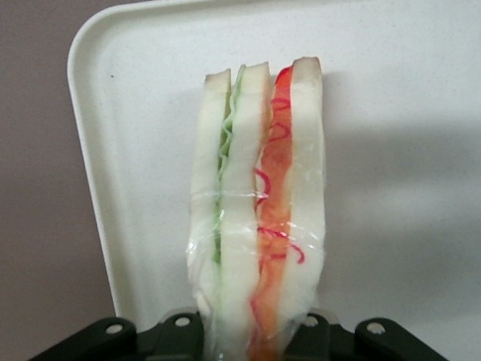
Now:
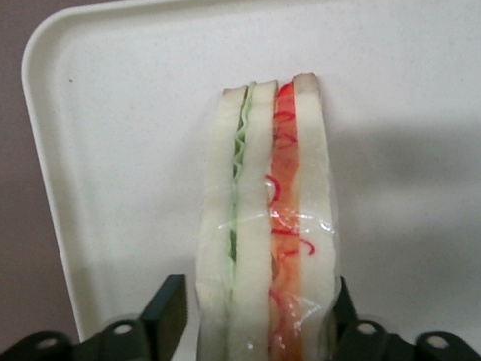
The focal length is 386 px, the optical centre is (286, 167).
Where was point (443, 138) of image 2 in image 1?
[471, 132]
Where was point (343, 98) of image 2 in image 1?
[375, 93]
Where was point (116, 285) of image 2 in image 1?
[152, 273]
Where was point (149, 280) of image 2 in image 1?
[184, 268]
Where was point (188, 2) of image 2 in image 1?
[228, 0]
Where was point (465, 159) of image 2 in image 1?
out of view
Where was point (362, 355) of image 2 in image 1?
on the gripper
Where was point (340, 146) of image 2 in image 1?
[372, 139]
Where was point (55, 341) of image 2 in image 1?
on the gripper
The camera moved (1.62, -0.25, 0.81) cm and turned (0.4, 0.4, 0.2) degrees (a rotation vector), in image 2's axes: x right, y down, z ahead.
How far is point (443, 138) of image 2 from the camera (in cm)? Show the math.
Match in image 1: (471, 132)
Lens distortion: small
Corrected for the turn = (471, 132) rotated by (-0.4, -0.4, -0.2) degrees = (467, 134)
Shift in x = 467 - 443 = 24 px
Pixels from centre = 467 - 286 = 181 px
Depth = (focal length × move right - pixels from centre × move ahead) / shift = (386 × 1.62 - 181 × 0.81) / 24 = (625.32 - 146.61) / 24 = 478.71 / 24 = 19.9 cm
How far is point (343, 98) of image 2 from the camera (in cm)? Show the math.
Match in image 1: (375, 93)
Lens distortion: small
Corrected for the turn = (375, 93) rotated by (-0.4, -0.4, -0.2) degrees = (372, 96)
Shift in x = 372 - 343 = 29 px
Pixels from centre = 372 - 286 = 86 px
Depth = (focal length × move right - pixels from centre × move ahead) / shift = (386 × 1.62 - 86 × 0.81) / 29 = (625.32 - 69.66) / 29 = 555.66 / 29 = 19.2 cm
